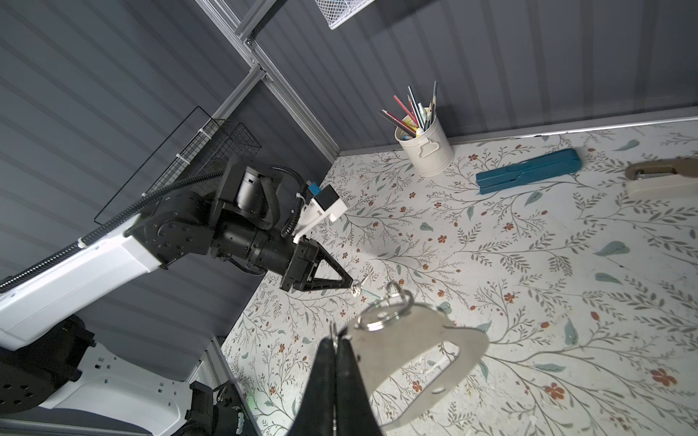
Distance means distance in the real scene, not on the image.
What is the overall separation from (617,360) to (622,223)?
6.46 inches

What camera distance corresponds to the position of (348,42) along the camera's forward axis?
57.1 cm

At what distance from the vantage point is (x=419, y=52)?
1.657 feet

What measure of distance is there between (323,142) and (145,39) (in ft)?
1.82

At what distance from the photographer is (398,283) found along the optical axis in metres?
0.48

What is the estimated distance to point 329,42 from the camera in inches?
23.60

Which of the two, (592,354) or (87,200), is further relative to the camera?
(87,200)

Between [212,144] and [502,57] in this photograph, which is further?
[212,144]

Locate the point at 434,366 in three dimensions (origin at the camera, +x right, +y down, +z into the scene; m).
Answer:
(0.147, 0.215, 0.364)

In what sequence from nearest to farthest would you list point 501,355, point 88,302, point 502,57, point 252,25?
point 88,302, point 501,355, point 502,57, point 252,25

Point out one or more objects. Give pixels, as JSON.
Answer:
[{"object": "keyring", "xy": [419, 342]}, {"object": "silver split ring", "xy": [381, 321]}]

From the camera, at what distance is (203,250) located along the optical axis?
0.30m

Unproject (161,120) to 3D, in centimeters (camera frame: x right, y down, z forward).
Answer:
(-45.3, -22.5, 63.6)

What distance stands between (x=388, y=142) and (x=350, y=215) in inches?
10.80

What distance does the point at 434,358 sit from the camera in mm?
370

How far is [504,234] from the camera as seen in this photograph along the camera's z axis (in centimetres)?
40.6

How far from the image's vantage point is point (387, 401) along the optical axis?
1.237 ft

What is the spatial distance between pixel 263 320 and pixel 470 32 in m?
0.76
